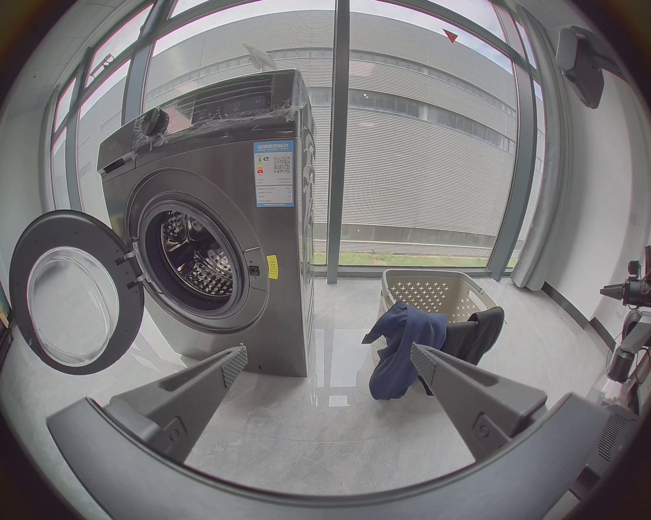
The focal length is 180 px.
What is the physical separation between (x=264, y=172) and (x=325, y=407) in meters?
0.682

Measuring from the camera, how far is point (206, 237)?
59.8cm

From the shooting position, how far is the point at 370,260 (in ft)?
4.112

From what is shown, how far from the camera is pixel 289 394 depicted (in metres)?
0.515

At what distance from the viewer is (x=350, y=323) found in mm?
838

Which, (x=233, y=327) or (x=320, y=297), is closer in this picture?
(x=233, y=327)

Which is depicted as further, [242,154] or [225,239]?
[225,239]

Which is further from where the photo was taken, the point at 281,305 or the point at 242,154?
the point at 281,305

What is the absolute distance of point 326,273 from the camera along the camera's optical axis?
1.178m

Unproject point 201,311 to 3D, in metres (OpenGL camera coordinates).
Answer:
(-0.352, -0.149, -0.432)

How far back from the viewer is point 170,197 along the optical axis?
0.951 feet

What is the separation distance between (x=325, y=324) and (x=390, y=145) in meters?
1.079

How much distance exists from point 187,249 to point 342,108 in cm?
94.5

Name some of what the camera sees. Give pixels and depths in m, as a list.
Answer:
- drum (193, 253): 0.592 m

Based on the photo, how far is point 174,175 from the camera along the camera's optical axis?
0.263 m

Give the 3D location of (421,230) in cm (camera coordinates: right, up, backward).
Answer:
(69.0, 21.3, -115.0)

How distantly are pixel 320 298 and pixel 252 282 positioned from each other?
674 millimetres

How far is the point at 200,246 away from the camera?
61.4 centimetres
